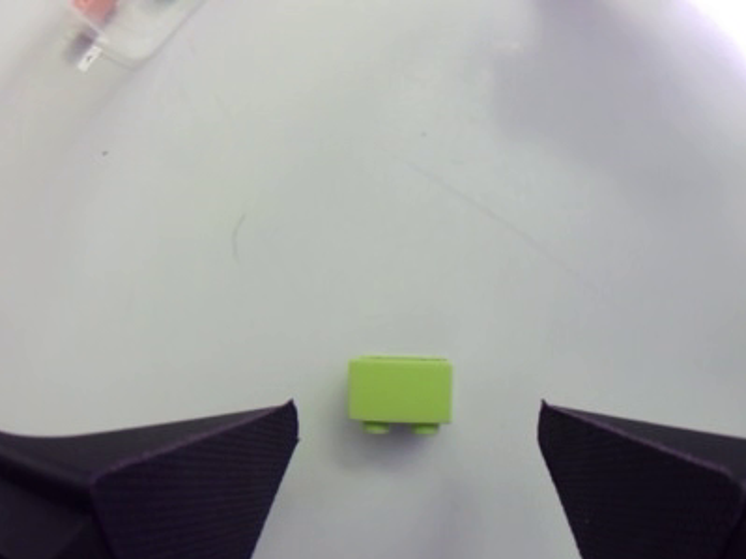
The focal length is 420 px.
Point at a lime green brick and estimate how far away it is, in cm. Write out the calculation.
Position in the image: (399, 384)
Endpoints: (348, 395), (449, 395)
Span in the image = 449 - 348 = 101 px
Physical span ≈ 3.1 cm
Distance = focal length * physical span / span in the image = 420 * 3.1 / 101 = 12.9 cm
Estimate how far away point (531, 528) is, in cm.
15.1
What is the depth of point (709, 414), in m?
0.153
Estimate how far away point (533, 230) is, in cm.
16.2
